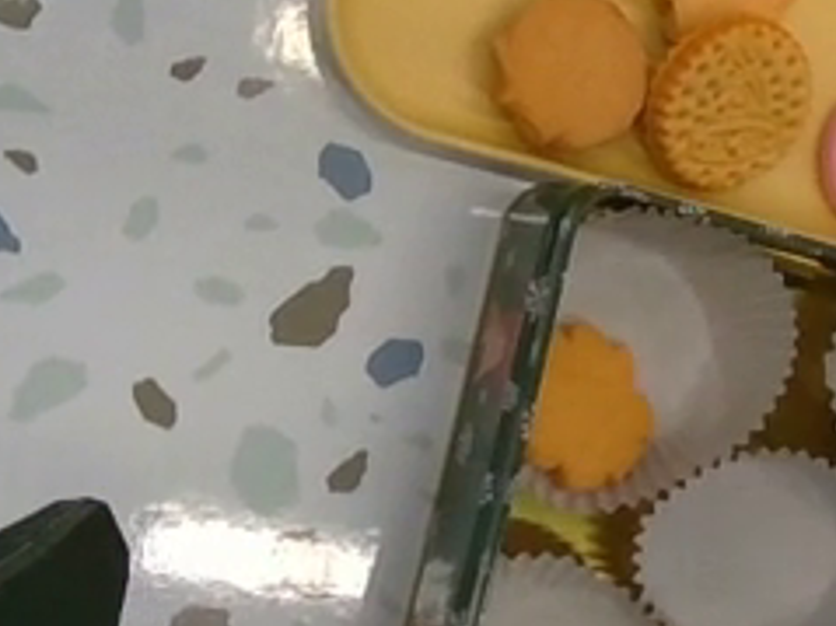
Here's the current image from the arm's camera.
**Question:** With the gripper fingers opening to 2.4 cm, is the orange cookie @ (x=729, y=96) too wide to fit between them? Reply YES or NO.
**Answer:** YES

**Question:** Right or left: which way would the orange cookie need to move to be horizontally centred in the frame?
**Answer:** left

